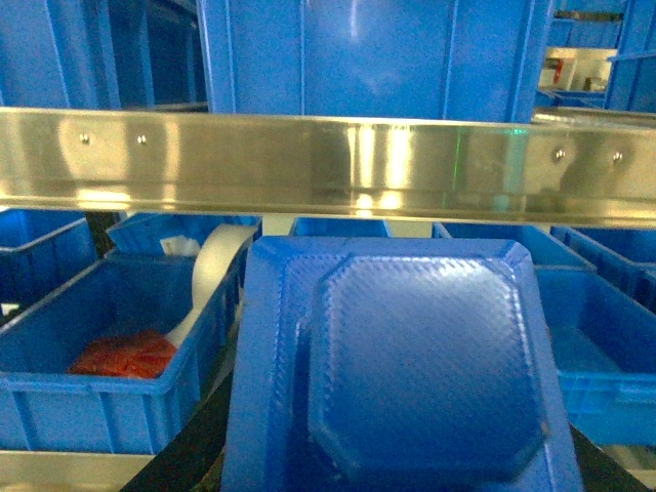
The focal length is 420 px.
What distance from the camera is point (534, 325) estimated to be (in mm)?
63

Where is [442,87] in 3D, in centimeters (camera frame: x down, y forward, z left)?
(-15.7, 38.2, -9.7)

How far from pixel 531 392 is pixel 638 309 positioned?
1.043 meters

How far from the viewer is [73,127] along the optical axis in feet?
1.221

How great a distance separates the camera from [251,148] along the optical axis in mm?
380

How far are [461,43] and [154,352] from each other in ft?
2.719

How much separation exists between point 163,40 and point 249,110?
0.884 feet

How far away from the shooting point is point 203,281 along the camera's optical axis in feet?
3.260

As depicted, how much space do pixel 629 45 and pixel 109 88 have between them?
4.316ft

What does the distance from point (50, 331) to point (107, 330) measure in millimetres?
205

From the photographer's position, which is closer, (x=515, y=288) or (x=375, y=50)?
(x=515, y=288)

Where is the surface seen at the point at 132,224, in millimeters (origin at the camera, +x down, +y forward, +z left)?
(-81, 1041, 517)

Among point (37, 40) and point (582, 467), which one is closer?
point (582, 467)

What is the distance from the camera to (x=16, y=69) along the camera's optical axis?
0.388 meters

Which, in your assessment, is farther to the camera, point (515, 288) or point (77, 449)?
point (77, 449)

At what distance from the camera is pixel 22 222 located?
1212 mm

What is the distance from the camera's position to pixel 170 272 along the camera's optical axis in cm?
103.1

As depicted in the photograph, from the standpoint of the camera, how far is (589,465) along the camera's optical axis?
6.3 centimetres

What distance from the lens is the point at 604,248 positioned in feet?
3.872

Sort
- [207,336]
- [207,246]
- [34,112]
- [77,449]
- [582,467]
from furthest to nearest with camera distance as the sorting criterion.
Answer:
[207,246] → [207,336] → [77,449] → [34,112] → [582,467]

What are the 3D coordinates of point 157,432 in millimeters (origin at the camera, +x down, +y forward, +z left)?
(275, 646, 282)

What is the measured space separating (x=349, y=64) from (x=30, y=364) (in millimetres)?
782

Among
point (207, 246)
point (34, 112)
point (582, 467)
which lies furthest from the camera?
point (207, 246)
